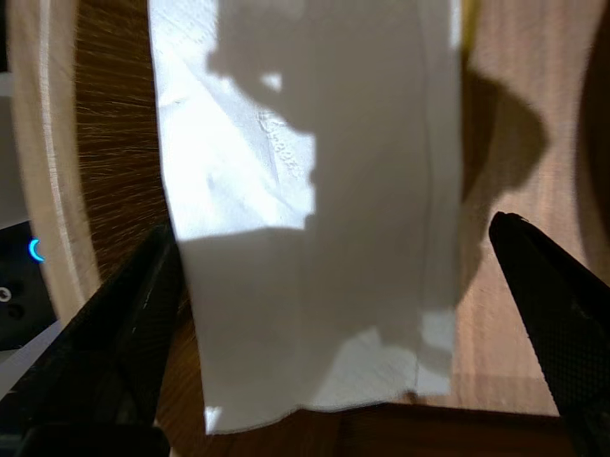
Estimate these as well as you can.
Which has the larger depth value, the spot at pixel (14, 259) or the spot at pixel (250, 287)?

The spot at pixel (14, 259) is deeper.

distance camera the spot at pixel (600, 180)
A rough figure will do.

It's 16 centimetres away.

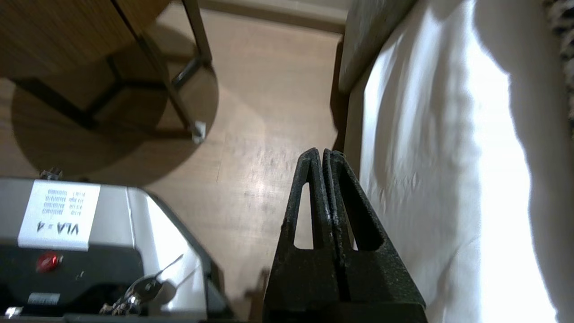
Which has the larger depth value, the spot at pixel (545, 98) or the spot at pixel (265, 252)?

The spot at pixel (265, 252) is deeper.

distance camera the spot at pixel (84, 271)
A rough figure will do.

It's 47 centimetres away.

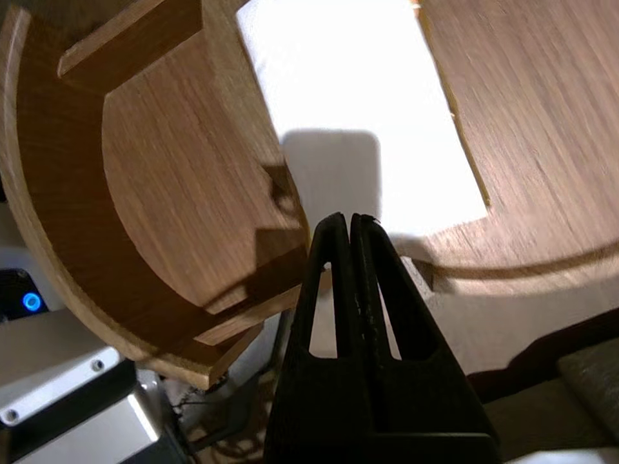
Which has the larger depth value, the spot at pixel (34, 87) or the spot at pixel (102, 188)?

The spot at pixel (102, 188) is deeper.

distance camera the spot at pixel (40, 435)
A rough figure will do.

It's 40 centimetres away.

